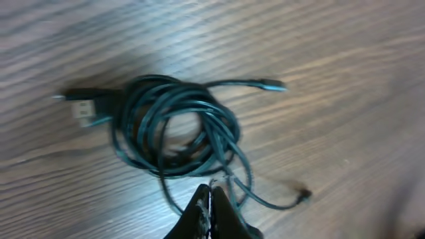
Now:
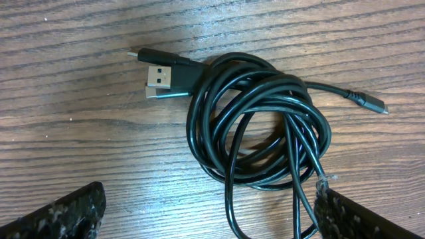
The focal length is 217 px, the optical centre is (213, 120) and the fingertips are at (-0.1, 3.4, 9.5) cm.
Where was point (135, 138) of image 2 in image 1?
[83, 162]
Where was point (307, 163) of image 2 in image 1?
[228, 145]
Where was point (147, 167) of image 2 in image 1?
[101, 183]
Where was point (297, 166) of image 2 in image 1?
[220, 152]
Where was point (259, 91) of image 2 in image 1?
[163, 102]
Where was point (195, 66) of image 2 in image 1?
[112, 93]
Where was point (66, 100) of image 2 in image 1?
[13, 146]
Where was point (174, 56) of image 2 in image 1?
[94, 90]
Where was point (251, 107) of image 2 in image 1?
[164, 115]
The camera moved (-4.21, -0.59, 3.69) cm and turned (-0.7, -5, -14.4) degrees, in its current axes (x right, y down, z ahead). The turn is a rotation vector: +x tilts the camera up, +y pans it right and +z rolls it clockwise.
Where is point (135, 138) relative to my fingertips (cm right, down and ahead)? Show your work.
In image 1: (83, 162)
Lens distortion: small
Without the rotation = (83, 162) rotated by (0.7, 5, 14.4) degrees = (102, 128)
Shift in x = 102 - 135 = -33 px
Pixels from centre = 102 - 213 = -111 px
Depth = (focal length * move right - pixels from centre * move ahead) / shift = (217 * (-4.21) - (-111) * 3.69) / (-33) = (-913.57 - (-409.59)) / (-33) = -503.98 / (-33) = 15.3 cm
Right of the camera = (x - centre x) * depth / focal length = (135 - 213) * 15.3 / 217 = -5.5 cm
Down from the camera = (y - centre y) * depth / focal length = (138 - 120) * 15.3 / 217 = 1.3 cm
From the fingertips = (right, down, depth) - fingertips = (-5.5, 1.3, 15.3) - (-0.1, 3.4, 9.5) = (-5.4, -2.1, 5.8) cm
Between the fingers? no
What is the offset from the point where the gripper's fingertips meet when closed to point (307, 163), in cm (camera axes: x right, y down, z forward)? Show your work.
In image 1: (228, 145)
Lens distortion: small
Without the rotation = (228, 145) rotated by (0.7, 5, 14.4) degrees = (241, 148)
Shift in x = 241 - 307 = -66 px
Pixels from centre = 241 - 213 = 28 px
Depth = (focal length * move right - pixels from centre * move ahead) / shift = (217 * (-4.21) - 28 * 3.69) / (-66) = (-913.57 - 103.32) / (-66) = -1016.89 / (-66) = 15.4 cm
Right of the camera = (x - centre x) * depth / focal length = (307 - 213) * 15.4 / 217 = 6.7 cm
Down from the camera = (y - centre y) * depth / focal length = (163 - 120) * 15.4 / 217 = 3.1 cm
From the fingertips = (right, down, depth) - fingertips = (6.7, 3.1, 15.4) - (-0.1, 3.4, 9.5) = (6.8, -0.3, 5.9) cm
Between the fingers? no
